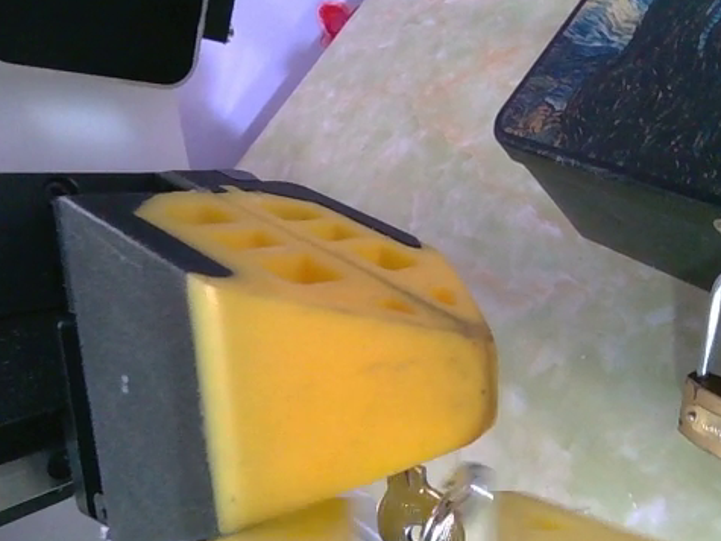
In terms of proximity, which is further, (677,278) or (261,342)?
(677,278)

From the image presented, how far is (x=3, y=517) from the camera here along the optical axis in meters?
0.113

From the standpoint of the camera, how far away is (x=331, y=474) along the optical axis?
2.96 inches

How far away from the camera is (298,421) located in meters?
0.074

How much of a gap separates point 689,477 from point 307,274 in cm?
19.9

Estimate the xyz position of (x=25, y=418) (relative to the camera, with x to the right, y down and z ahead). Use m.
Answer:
(-0.059, 0.026, 0.109)

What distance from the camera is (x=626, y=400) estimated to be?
244mm

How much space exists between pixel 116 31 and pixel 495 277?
24.7 centimetres

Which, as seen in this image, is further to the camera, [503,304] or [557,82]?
[503,304]

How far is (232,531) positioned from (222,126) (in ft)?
2.163

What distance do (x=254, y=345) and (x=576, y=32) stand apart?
0.758 feet

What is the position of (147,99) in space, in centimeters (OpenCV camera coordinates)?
(-4.6, -3.7, 13.5)

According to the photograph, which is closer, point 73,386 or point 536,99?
point 73,386

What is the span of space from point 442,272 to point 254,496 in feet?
0.154

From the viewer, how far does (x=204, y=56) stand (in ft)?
2.151

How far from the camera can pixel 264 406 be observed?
0.074 metres

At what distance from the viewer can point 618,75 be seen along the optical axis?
8.64 inches

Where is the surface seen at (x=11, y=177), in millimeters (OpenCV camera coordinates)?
(-58, -15, 104)

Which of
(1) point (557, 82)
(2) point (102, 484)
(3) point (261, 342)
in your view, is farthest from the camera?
(1) point (557, 82)

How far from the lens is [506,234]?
1.104ft

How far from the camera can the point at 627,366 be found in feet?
0.823

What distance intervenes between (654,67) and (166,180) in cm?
17.9

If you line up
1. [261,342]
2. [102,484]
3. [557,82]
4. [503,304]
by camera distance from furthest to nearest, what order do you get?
[503,304] → [557,82] → [102,484] → [261,342]
